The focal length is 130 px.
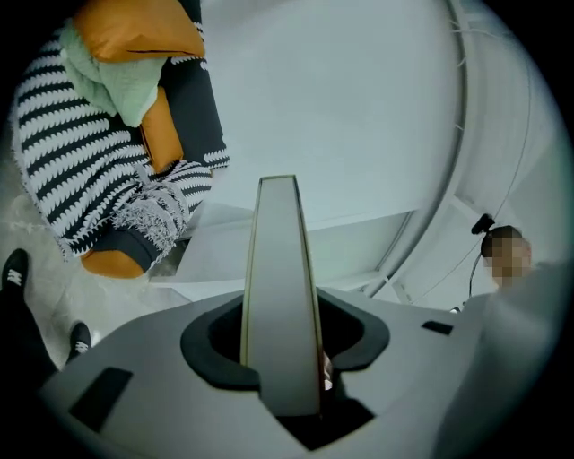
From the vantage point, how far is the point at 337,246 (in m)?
1.508

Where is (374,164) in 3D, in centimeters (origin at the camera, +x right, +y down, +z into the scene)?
(62.9, -43.9, 81.5)

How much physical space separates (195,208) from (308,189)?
68.1 centimetres

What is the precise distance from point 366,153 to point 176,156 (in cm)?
107.4

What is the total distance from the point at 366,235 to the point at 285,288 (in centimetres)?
167.1

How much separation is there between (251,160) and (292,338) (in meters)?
0.802

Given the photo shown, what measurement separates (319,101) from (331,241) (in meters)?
1.237

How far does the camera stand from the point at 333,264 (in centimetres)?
178.2

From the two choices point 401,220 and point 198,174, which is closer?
point 198,174

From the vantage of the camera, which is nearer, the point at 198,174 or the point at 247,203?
the point at 198,174

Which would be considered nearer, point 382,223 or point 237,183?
point 237,183

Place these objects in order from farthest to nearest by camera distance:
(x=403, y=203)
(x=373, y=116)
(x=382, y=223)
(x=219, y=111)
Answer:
(x=382, y=223) → (x=403, y=203) → (x=373, y=116) → (x=219, y=111)

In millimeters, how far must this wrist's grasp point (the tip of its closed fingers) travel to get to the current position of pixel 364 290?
3446

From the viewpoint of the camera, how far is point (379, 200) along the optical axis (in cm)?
103.6

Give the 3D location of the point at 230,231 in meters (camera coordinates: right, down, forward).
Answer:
(-0.373, 0.038, 0.886)

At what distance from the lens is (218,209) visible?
2.886 ft

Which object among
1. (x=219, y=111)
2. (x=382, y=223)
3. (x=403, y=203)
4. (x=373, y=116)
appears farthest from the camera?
(x=382, y=223)

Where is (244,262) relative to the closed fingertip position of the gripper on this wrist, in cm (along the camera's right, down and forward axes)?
(-22.7, 13.8, 57.8)

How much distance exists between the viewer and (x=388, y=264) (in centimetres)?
194.3

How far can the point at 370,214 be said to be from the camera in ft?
3.733

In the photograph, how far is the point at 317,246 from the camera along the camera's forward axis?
143.6 cm

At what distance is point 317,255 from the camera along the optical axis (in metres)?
1.572

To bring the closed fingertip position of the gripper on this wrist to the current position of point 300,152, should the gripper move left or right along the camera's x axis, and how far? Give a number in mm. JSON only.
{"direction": "right", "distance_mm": 73}

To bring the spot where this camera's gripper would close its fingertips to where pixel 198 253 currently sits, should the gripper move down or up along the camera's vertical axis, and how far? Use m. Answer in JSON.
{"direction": "down", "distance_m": 0.119}

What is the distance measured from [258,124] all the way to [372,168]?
0.809 m

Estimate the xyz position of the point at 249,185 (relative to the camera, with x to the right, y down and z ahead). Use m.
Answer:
(-0.223, -0.255, 0.806)

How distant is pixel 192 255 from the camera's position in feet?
2.462
